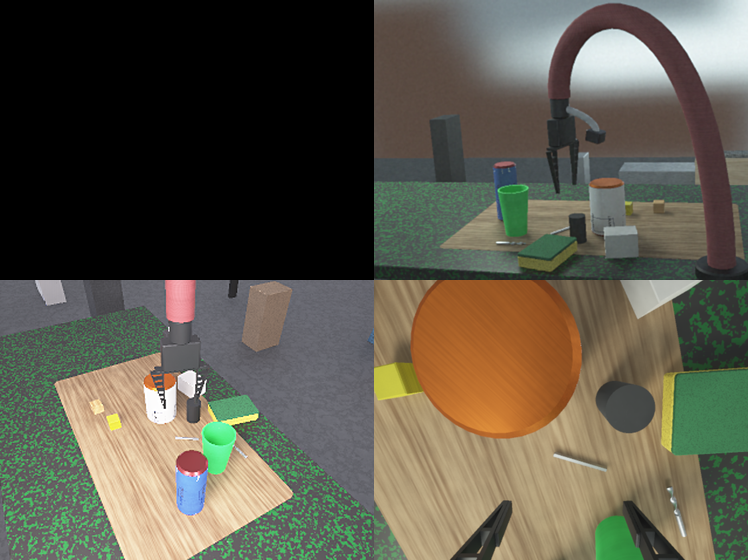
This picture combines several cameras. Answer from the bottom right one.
end effector aim correction toward the cylinder located at (x=625, y=406): right: 41 millimetres, up: 50 millimetres
end effector aim correction toward the sponge located at (x=736, y=408): right: 140 millimetres, up: 43 millimetres
end effector aim correction toward the cup located at (x=618, y=551): right: 44 millimetres, down: 77 millimetres
end effector aim correction toward the block located at (x=394, y=380): left: 142 millimetres, up: 66 millimetres
end effector aim correction toward the drill bit located at (x=676, y=513): right: 116 millimetres, down: 73 millimetres
side offset from the gripper to the driver bit located at (x=580, y=462): right: 13 millimetres
depth of the drill bit located at (x=676, y=513): 223 millimetres
